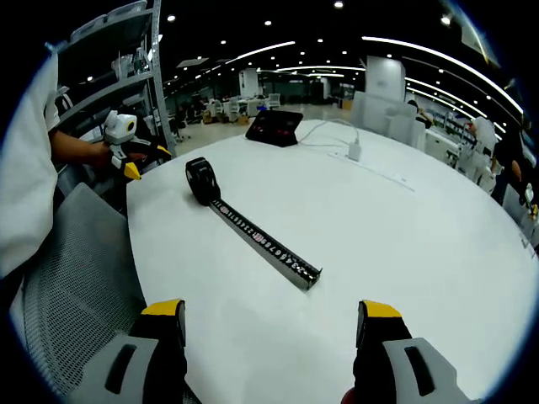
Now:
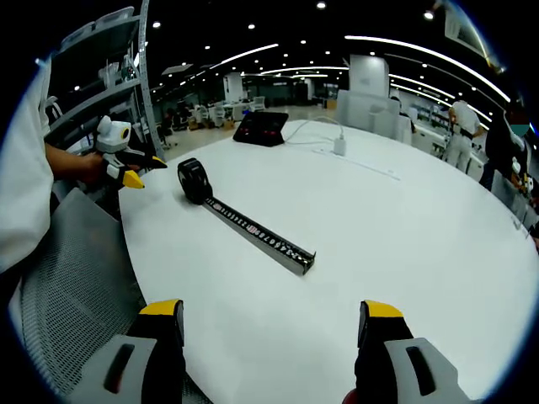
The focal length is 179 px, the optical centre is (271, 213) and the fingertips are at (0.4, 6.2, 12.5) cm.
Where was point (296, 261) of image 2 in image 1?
[300, 276]
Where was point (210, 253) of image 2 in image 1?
[214, 259]
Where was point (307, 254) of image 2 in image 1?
[313, 269]
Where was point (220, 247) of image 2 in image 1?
[224, 253]
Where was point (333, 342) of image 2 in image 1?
[333, 353]
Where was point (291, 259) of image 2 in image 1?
[296, 273]
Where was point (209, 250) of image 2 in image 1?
[213, 255]
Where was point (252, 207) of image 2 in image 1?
[259, 212]
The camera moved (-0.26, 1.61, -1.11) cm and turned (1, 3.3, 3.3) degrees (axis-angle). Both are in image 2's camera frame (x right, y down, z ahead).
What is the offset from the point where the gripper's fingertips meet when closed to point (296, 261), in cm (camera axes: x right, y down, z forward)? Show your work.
In image 1: (300, 276)
Lens distortion: small
Without the rotation = (300, 276) rotated by (-1, -3.3, -3.3) degrees = (293, 278)
Parallax in y = 278 - 261 = 17 px
Pixels from centre = 278 - 213 = 65 px
Depth = (focal length * move down - pixels from centre * move ahead) / parallax = (179 * 1.61 - 65 * (-1.11)) / 17 = (288.19 - (-72.15)) / 17 = 360.34 / 17 = 21.2 cm
Right of the camera ≈ 3.0 cm
Down from the camera ≈ 5.9 cm
Offset = (right, down, depth) - fingertips = (3.0, 5.9, 21.2) - (0.4, 6.2, 12.5) = (2.6, -0.3, 8.7) cm
If I closed now, would that point be between the fingertips? no
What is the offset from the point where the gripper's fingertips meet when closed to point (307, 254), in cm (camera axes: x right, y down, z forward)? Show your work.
In image 1: (313, 269)
Lens distortion: small
Without the rotation = (313, 269) rotated by (-1, -3.3, -3.3) degrees = (306, 270)
Parallax in y = 270 - 254 = 16 px
Pixels from centre = 270 - 213 = 57 px
Depth = (focal length * move down - pixels from centre * move ahead) / parallax = (179 * 1.61 - 57 * (-1.11)) / 16 = (288.19 - (-63.27)) / 16 = 351.46 / 16 = 22.0 cm
Right of the camera ≈ 4.5 cm
Down from the camera ≈ 5.2 cm
Offset = (right, down, depth) - fingertips = (4.5, 5.2, 22.0) - (0.4, 6.2, 12.5) = (4.1, -1.0, 9.5) cm
If I closed now, would that point be between the fingertips? no
